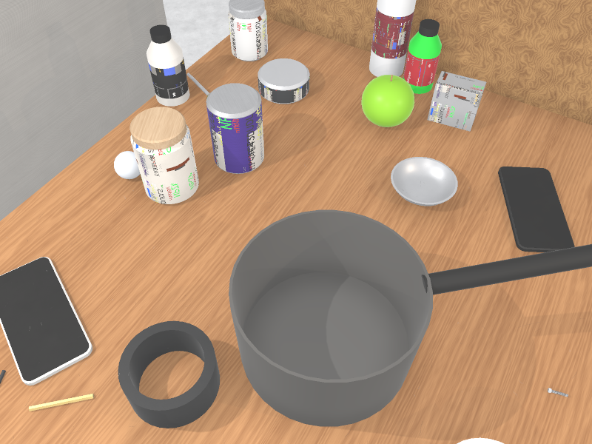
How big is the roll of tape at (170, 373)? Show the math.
True size: about 10.7 cm
Edge pixels: (147, 328), (194, 420)
Size in pixels = sqrt((194 - 147)^2 + (420 - 328)^2) = 103 px
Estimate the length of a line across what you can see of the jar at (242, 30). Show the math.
True size: about 6.3 cm
Edge pixels: (229, 31), (266, 29)
Size in pixels = sqrt((266 - 229)^2 + (31 - 29)^2) = 37 px
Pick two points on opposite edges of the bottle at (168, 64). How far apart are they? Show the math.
True size: about 5.3 cm
Edge pixels: (149, 68), (183, 62)
Size in pixels = sqrt((183 - 149)^2 + (68 - 62)^2) = 35 px
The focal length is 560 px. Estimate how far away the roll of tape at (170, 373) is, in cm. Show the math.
Distance from the camera = focal length * true size / size in pixels = 560 * 10.7 / 103 = 58.2 cm
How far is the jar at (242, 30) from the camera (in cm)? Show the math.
Distance from the camera = focal length * true size / size in pixels = 560 * 6.3 / 37 = 95.4 cm
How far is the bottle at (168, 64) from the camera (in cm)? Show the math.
Distance from the camera = focal length * true size / size in pixels = 560 * 5.3 / 35 = 84.8 cm
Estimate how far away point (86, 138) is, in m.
1.193
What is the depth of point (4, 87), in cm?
96.9
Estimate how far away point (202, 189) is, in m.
0.788
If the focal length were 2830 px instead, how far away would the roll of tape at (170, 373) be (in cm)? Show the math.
Distance from the camera = focal length * true size / size in pixels = 2830 * 10.7 / 103 = 294.0 cm
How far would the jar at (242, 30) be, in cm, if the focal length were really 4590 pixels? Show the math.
Distance from the camera = focal length * true size / size in pixels = 4590 * 6.3 / 37 = 781.5 cm
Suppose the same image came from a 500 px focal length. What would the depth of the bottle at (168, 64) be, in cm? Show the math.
Distance from the camera = focal length * true size / size in pixels = 500 * 5.3 / 35 = 75.7 cm
